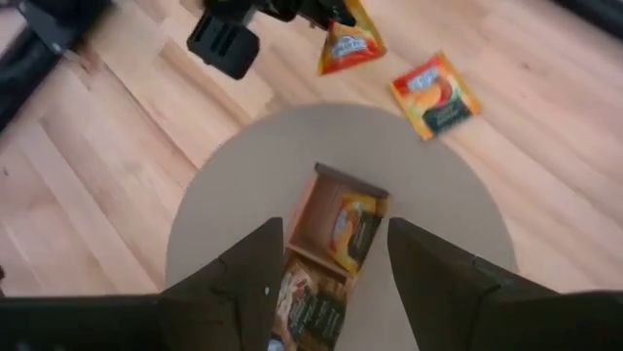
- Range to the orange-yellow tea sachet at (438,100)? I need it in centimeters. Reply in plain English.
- The z-distance from the camera to the orange-yellow tea sachet at (438,100) is 32.4 centimeters.
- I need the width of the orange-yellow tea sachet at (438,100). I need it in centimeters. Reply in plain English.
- To fit around the orange-yellow tea sachet at (438,100), the fingers should spread 6.4 centimeters.
